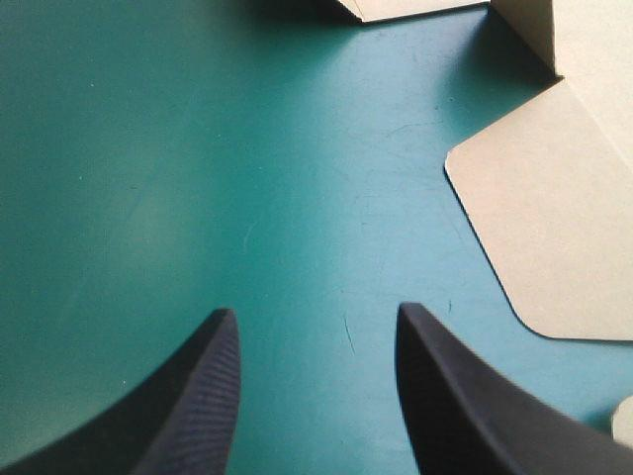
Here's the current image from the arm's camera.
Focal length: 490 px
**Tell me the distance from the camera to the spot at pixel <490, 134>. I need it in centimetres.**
31.5 cm

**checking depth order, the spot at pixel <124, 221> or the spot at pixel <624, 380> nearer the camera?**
The spot at pixel <624, 380>

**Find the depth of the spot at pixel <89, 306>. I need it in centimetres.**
25.6 cm

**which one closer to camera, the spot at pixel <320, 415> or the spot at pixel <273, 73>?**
The spot at pixel <320, 415>

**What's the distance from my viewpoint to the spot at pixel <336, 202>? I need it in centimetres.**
28.9 cm

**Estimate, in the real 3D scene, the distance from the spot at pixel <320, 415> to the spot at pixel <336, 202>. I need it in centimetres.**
11.8 cm

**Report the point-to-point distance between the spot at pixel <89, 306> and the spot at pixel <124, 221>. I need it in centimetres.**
5.2 cm

